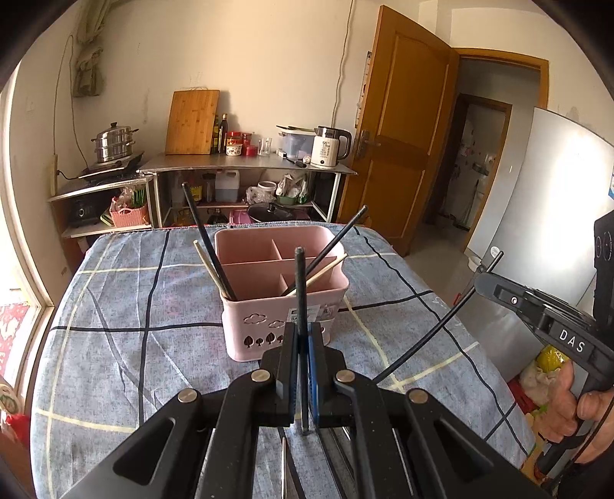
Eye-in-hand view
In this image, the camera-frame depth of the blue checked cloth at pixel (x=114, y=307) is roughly 0.295 metres.
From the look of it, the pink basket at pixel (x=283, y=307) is 0.254 metres from the camera.
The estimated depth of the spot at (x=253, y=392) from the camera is 0.071 metres.
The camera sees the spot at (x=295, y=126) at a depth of 1.428 metres.
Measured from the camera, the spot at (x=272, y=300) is 0.240 metres away.
